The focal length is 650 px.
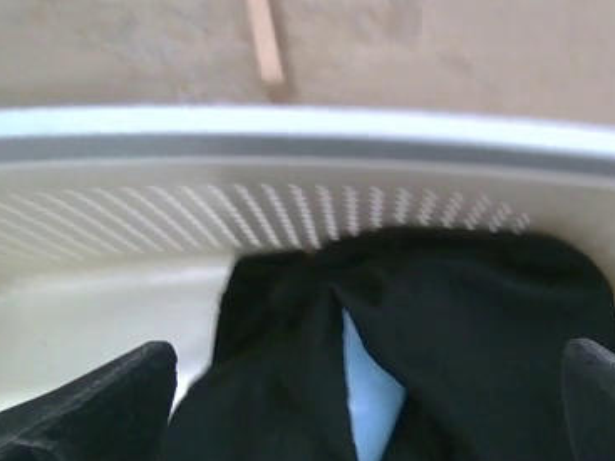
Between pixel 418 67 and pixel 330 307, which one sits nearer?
pixel 330 307

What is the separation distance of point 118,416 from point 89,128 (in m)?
0.11

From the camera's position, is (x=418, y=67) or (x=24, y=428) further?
(x=418, y=67)

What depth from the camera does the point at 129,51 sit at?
0.43 metres

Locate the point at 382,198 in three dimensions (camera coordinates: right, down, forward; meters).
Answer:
(0.029, -0.012, 0.250)

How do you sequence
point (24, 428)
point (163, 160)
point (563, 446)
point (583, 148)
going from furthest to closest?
point (563, 446), point (163, 160), point (583, 148), point (24, 428)

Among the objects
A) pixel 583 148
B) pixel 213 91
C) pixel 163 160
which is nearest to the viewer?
pixel 583 148

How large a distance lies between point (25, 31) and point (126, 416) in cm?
37.4

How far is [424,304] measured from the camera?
253 millimetres

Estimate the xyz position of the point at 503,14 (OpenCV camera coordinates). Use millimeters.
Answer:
(127, -140, 411)

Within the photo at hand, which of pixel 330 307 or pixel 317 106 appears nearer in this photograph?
pixel 330 307

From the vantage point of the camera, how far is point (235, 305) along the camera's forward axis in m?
0.37

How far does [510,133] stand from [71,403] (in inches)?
5.51

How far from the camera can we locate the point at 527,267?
0.26 meters

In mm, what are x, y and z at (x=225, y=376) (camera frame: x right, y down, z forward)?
(-39, 71, 324)

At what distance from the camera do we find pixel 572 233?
254 mm

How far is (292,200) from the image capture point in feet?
0.86

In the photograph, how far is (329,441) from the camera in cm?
26.9

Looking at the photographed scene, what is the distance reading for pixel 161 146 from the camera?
212 mm

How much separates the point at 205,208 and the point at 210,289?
0.364 ft

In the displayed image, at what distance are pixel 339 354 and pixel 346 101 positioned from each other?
0.19 meters

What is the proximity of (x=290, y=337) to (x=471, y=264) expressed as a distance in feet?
0.29

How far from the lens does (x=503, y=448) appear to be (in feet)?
0.81
